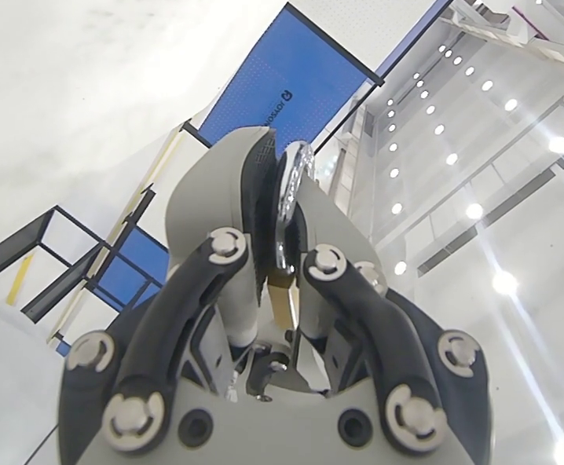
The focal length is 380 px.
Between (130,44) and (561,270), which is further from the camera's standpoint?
(561,270)

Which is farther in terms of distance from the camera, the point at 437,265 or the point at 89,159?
the point at 437,265

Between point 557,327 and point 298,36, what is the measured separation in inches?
282.97

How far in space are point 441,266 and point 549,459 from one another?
4.196 m

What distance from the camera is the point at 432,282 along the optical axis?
9369 millimetres

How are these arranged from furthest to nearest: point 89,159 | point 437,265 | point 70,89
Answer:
point 437,265 → point 89,159 → point 70,89

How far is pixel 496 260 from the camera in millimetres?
8388

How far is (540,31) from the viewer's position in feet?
29.497

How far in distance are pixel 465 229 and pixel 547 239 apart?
1904 millimetres

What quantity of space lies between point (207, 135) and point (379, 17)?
209.0 centimetres

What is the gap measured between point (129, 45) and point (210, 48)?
174 mm

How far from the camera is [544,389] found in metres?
6.785

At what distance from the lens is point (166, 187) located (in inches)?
200.78

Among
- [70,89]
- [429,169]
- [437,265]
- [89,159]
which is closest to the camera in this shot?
[70,89]

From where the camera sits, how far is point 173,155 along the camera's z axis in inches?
187.20

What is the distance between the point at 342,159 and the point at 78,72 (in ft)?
38.857

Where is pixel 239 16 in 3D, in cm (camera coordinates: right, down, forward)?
(-4.8, -23.7, 38.2)

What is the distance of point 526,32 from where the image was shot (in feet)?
30.159

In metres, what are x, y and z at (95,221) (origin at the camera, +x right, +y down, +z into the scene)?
(-1.872, -0.111, 3.778)

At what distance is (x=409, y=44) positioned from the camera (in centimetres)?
280.3

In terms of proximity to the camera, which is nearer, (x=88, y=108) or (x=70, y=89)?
(x=70, y=89)

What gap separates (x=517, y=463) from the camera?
21.802 ft

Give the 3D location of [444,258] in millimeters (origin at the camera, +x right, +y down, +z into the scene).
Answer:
(4080, 637, 9582)
